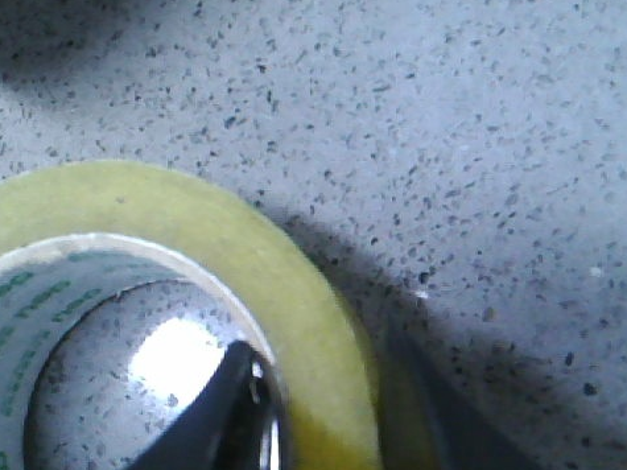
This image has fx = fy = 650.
**Question:** I need to know which is nearer the camera, point (341, 152) or point (243, 328).
A. point (341, 152) B. point (243, 328)
**Answer:** B

**Question:** How far is point (45, 147) from where the picture was taken?
A. 109 millimetres B. 64 millimetres C. 185 millimetres
**Answer:** C

**Question:** So is point (139, 363) further from the camera than 70 millimetres, would you say?
A. Yes B. No
**Answer:** A

**Question:** Distance to point (335, 240) exceeds distance to point (420, 379) by how much?
A. 71 millimetres B. 134 millimetres
**Answer:** A

**Question:** Say the depth of point (512, 225).
A. 339 millimetres B. 161 millimetres
**Answer:** B

